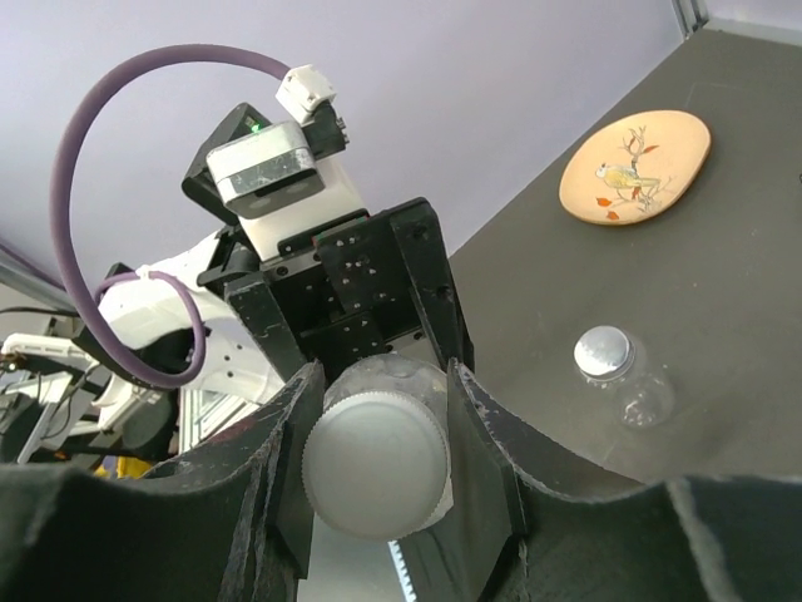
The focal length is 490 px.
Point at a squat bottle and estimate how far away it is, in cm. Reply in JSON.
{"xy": [620, 376], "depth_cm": 45.3}
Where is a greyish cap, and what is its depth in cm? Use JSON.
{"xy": [604, 351], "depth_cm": 46.2}
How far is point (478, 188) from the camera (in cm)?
86.4
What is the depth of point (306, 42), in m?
0.66
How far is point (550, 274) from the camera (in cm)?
71.5
